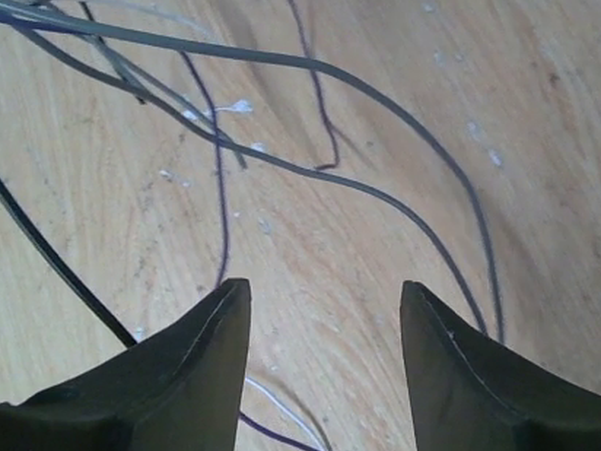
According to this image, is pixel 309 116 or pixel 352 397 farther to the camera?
pixel 309 116

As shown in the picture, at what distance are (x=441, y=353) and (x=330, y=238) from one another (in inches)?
6.44

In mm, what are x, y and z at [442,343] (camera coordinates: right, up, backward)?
(24, -20, -96)

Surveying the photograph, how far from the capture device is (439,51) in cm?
25.2

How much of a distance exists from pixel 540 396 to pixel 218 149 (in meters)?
0.233

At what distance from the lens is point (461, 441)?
0.248 feet

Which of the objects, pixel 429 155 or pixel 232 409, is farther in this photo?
pixel 429 155

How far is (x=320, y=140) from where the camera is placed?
26.6cm

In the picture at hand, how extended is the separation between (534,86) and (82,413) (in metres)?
0.222

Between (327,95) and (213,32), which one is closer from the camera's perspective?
(327,95)

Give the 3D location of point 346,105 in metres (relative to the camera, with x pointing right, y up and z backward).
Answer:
(0.021, 0.055, -0.264)

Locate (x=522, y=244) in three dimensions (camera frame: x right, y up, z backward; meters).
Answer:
(0.089, -0.008, -0.224)

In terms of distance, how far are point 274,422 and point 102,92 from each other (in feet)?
0.649

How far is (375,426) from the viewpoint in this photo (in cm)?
23.3

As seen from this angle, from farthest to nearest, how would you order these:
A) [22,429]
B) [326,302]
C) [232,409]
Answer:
[326,302], [232,409], [22,429]

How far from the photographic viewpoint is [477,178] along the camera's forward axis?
0.236m

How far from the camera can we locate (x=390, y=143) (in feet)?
0.830

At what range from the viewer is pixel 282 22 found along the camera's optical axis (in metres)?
0.285

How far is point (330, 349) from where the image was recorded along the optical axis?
0.807ft

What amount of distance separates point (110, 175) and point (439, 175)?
172 mm

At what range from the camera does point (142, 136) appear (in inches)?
11.97

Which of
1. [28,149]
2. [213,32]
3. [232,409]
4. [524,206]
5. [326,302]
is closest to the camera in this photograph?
[232,409]

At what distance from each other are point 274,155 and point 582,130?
0.445ft
